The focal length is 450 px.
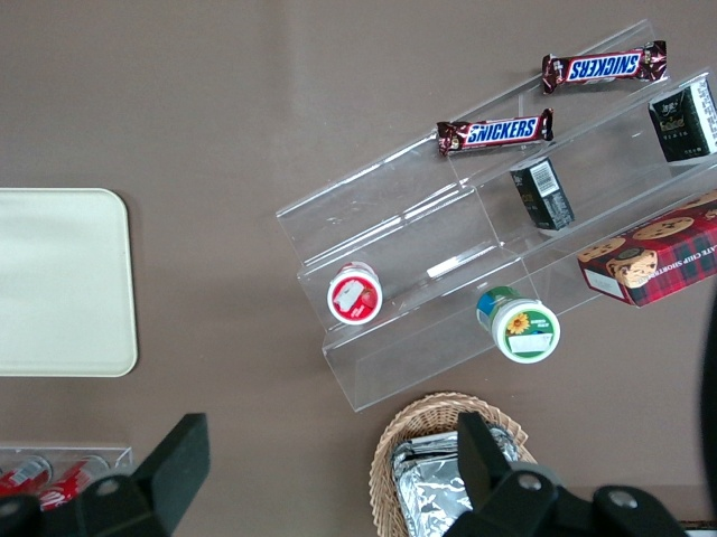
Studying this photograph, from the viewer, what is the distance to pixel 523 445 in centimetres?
59.1

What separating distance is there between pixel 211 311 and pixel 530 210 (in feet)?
1.363

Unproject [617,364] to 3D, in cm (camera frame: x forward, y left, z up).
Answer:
(58.4, -32.9, -13.0)

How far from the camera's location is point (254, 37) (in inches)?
20.85

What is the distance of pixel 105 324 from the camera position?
0.593m

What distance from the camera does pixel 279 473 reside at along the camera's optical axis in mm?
619

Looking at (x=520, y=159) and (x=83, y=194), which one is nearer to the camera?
(x=520, y=159)

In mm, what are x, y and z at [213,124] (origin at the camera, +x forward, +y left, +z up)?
(546, 186, 172)

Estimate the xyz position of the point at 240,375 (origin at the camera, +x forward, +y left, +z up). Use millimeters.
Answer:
(599, 168, -149)

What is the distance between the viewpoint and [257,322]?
0.586m

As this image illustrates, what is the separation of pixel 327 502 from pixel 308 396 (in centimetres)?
15.8

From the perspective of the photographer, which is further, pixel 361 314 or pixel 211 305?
pixel 211 305

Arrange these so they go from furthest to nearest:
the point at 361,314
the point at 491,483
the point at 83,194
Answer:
the point at 83,194 → the point at 361,314 → the point at 491,483

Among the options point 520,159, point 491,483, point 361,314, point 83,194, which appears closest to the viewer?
point 491,483

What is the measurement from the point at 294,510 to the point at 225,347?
0.253 metres

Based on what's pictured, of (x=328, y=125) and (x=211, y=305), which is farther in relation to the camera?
(x=211, y=305)

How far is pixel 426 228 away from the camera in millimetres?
560

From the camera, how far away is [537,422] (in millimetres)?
602

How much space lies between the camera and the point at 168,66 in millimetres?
537

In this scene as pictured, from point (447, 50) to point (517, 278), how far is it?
0.281 m

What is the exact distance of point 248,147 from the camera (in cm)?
54.9

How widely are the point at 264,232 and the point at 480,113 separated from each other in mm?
301

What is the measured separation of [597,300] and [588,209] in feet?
0.382
